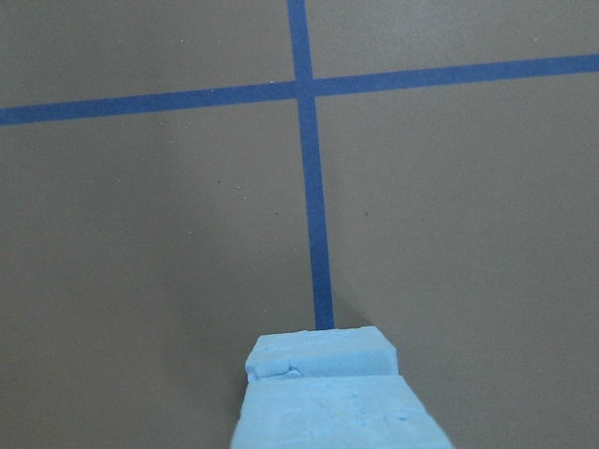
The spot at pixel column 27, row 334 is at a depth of 9.1 inches.
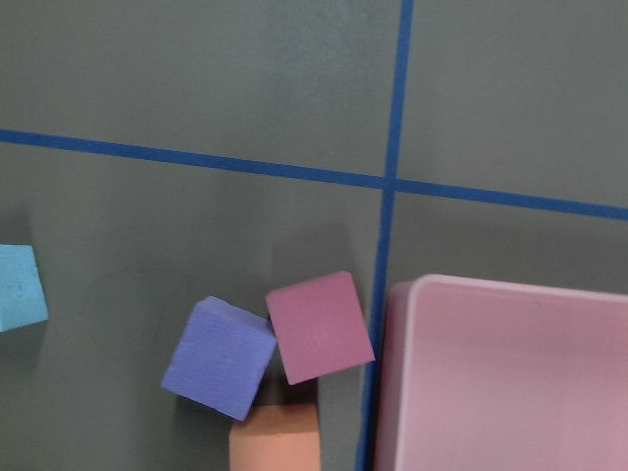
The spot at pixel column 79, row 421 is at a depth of 13.7 inches.
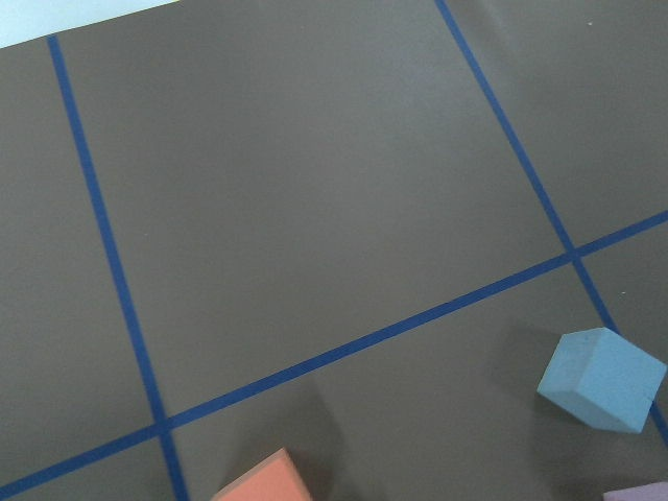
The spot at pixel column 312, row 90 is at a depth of 19.2 inches.
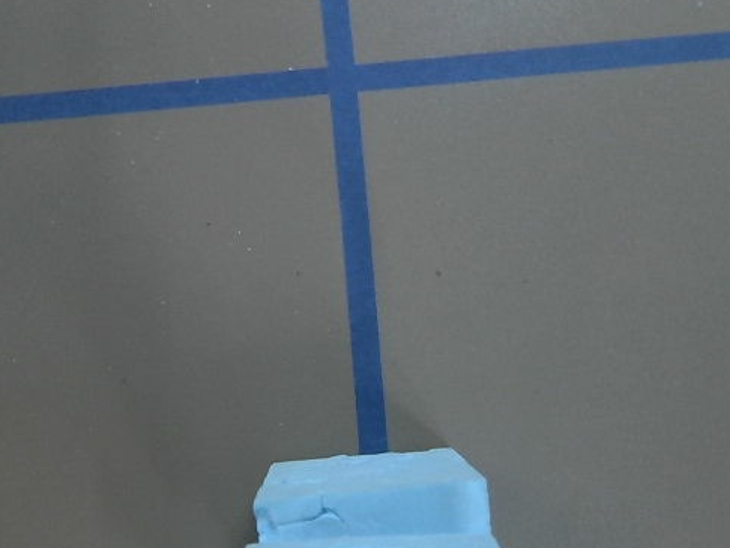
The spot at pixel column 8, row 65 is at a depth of 9.5 inches.
